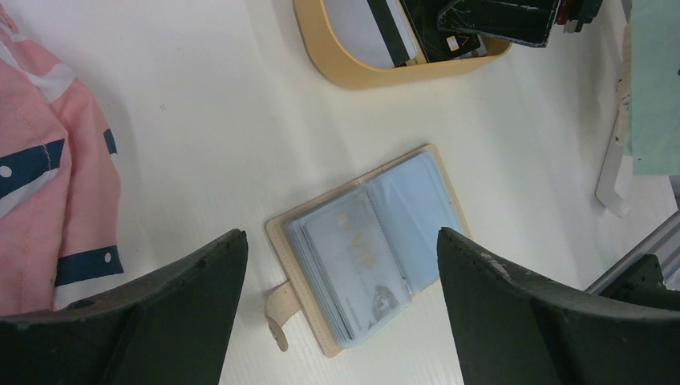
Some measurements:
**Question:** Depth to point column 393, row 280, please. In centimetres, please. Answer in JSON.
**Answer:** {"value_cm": 25.3}

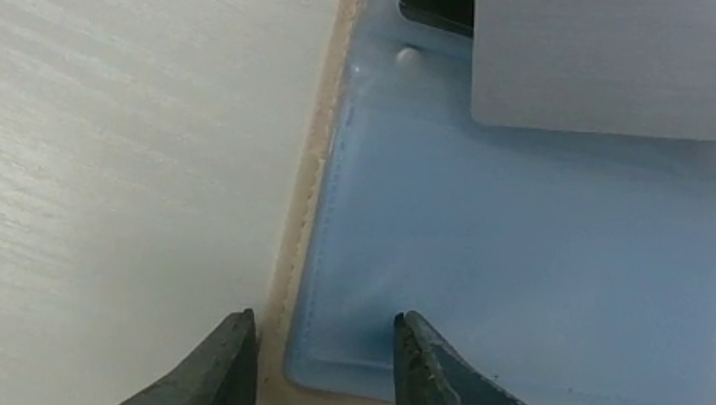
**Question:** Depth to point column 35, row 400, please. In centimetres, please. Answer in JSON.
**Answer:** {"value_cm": 14.3}

